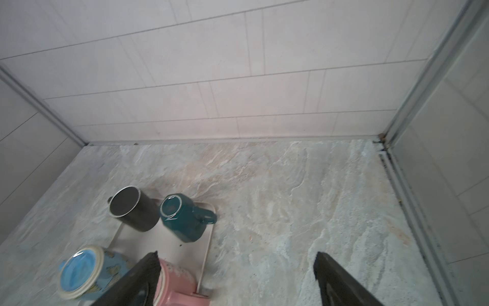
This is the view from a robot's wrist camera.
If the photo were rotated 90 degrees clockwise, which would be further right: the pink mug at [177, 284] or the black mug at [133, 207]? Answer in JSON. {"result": "the black mug"}
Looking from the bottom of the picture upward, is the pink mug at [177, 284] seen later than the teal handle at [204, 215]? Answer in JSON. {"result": "no"}
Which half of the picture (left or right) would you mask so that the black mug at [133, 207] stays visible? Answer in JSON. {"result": "right"}
